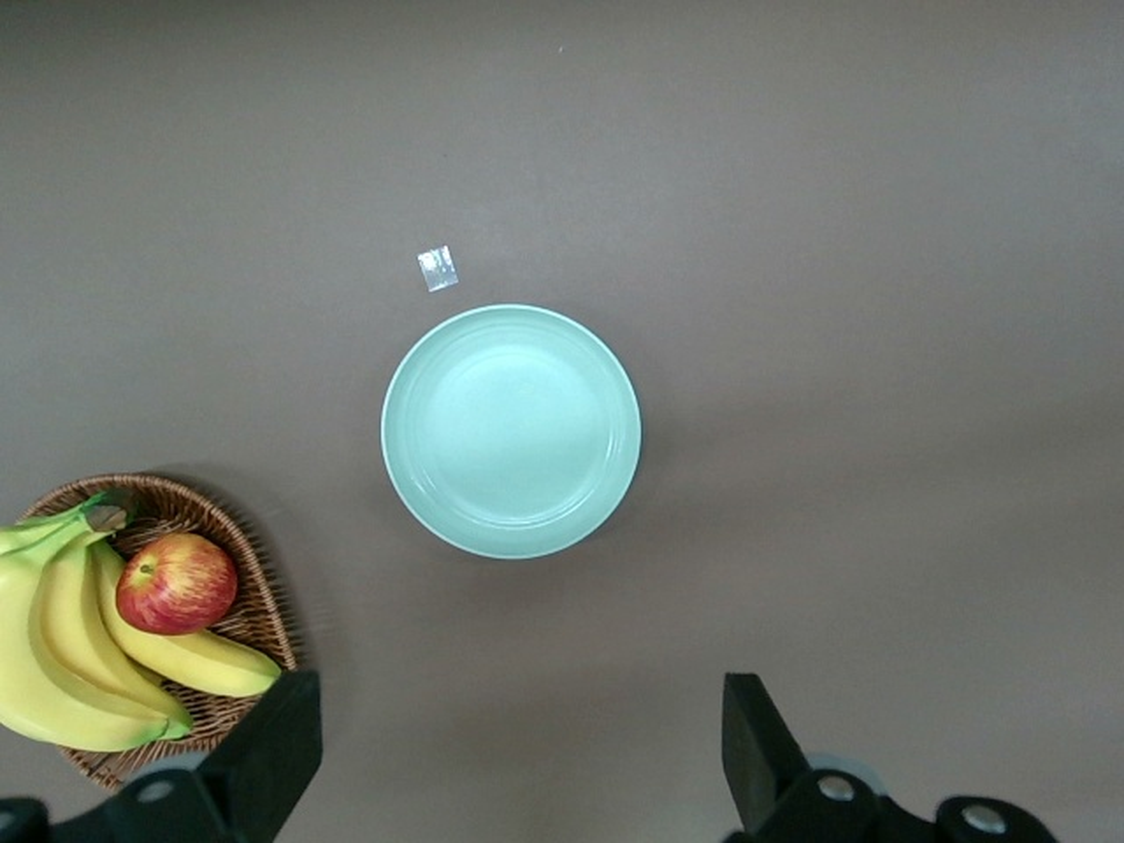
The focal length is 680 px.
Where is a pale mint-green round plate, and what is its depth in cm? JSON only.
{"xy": [510, 411], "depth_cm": 54.0}
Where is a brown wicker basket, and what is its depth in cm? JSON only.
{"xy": [172, 508], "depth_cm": 52.3}
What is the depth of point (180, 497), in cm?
51.2
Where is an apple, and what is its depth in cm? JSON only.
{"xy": [178, 587], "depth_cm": 48.3}
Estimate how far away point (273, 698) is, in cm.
13.4
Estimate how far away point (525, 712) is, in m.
0.583
